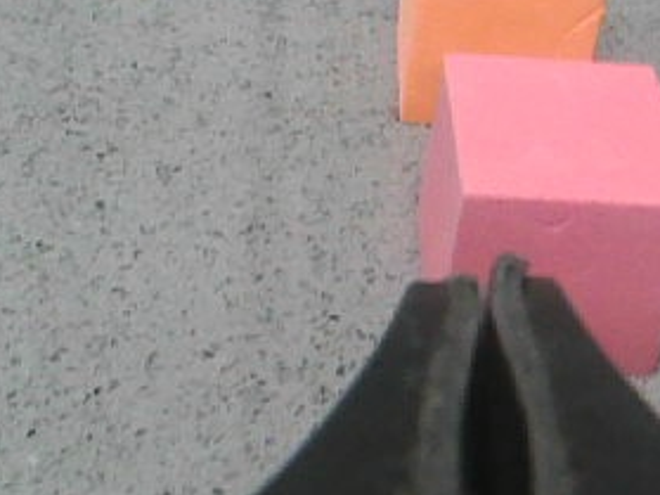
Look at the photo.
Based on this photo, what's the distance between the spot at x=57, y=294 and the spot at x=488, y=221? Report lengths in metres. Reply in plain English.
The spot at x=57, y=294 and the spot at x=488, y=221 sit about 0.118 m from each other.

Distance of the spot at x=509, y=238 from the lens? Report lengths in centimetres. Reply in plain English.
From where the picture was taken, the spot at x=509, y=238 is about 27.3 cm away.

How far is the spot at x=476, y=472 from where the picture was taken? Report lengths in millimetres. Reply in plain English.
The depth of the spot at x=476, y=472 is 104 mm.

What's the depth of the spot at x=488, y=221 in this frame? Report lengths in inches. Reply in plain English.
The depth of the spot at x=488, y=221 is 10.6 in.

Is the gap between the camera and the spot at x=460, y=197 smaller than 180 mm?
no

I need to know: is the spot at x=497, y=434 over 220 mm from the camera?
no

